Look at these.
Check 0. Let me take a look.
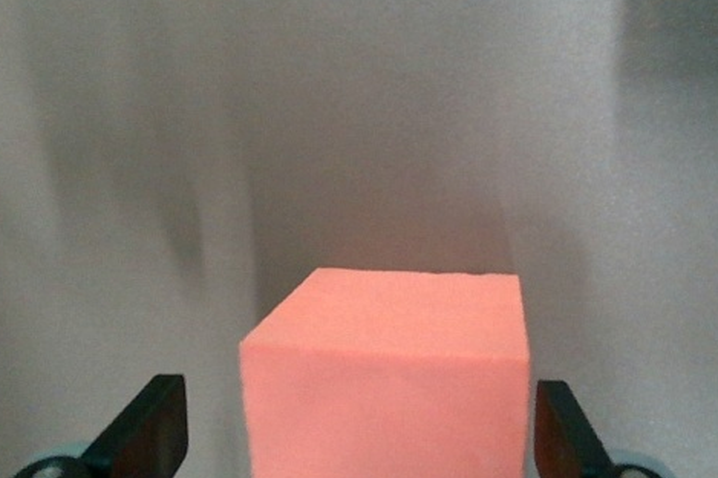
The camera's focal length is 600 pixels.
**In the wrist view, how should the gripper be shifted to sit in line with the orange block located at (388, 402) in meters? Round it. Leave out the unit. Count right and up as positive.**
0.01, 0.02

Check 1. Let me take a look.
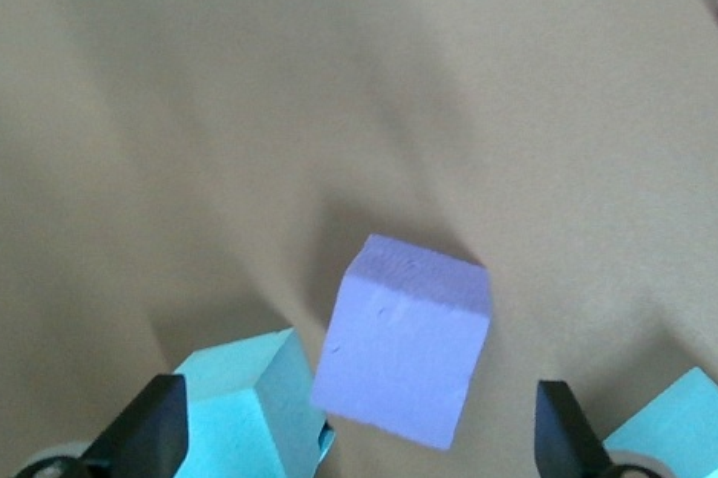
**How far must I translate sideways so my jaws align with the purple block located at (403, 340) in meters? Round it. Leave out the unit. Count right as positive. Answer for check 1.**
0.01

